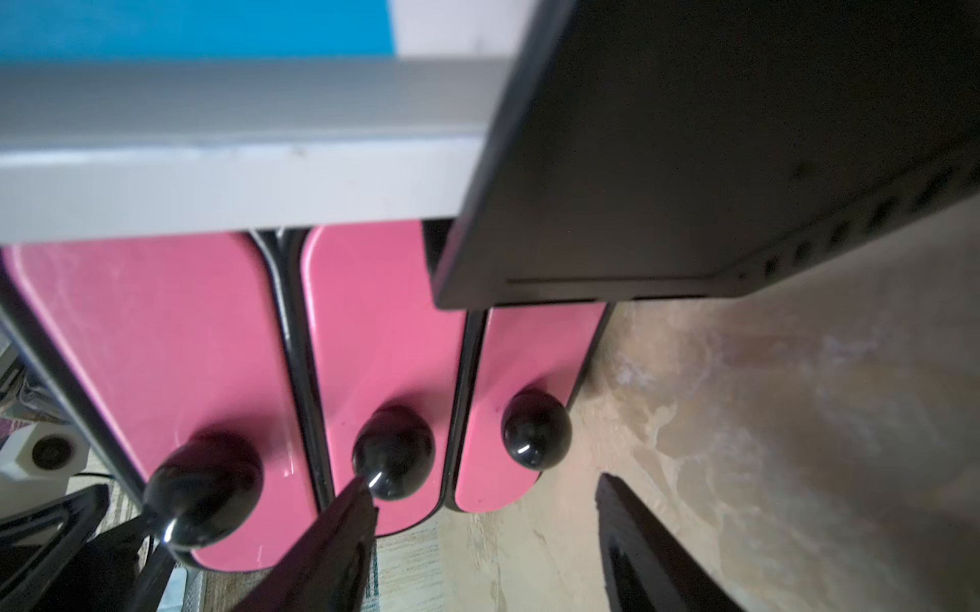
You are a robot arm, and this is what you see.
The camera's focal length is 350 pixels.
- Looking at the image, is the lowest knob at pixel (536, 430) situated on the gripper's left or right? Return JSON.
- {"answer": "right"}
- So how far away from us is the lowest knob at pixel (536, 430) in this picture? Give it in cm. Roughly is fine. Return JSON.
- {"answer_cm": 14}
